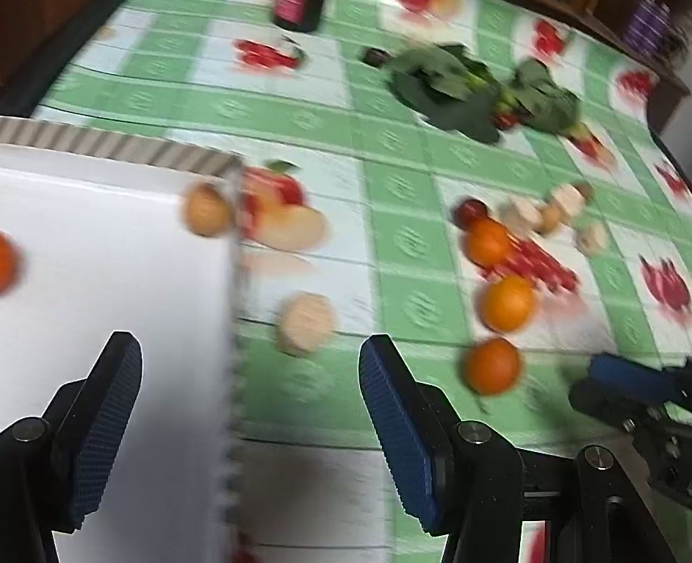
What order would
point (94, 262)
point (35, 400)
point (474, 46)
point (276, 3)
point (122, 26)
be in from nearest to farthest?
1. point (35, 400)
2. point (94, 262)
3. point (122, 26)
4. point (276, 3)
5. point (474, 46)

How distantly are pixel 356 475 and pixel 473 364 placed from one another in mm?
80

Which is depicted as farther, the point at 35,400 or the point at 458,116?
the point at 458,116

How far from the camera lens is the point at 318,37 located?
1.409 ft

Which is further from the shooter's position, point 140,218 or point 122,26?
point 122,26

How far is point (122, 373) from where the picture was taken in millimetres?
97

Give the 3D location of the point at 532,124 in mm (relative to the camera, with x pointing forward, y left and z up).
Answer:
(435, -206, 158)

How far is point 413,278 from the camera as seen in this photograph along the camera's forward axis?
26.7 centimetres

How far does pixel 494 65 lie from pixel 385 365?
0.542 m

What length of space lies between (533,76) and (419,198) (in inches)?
10.33

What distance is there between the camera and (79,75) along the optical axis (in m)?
0.283

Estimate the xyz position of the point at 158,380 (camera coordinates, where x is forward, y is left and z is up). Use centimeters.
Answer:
(18.0, 7.9, -4.4)

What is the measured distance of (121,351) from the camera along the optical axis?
100 mm

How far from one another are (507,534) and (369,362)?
6.2cm

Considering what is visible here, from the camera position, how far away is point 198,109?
30.1 centimetres

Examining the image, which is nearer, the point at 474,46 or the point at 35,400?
the point at 35,400

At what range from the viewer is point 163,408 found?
6.86 inches

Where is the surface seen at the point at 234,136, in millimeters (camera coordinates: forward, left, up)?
(294, 75, 100)

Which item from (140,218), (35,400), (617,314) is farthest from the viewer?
(617,314)

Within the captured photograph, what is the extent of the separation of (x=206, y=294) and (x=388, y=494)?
0.422ft

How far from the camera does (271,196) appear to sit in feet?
0.888

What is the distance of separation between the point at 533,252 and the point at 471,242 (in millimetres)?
69

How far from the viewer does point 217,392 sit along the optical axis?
0.186 m
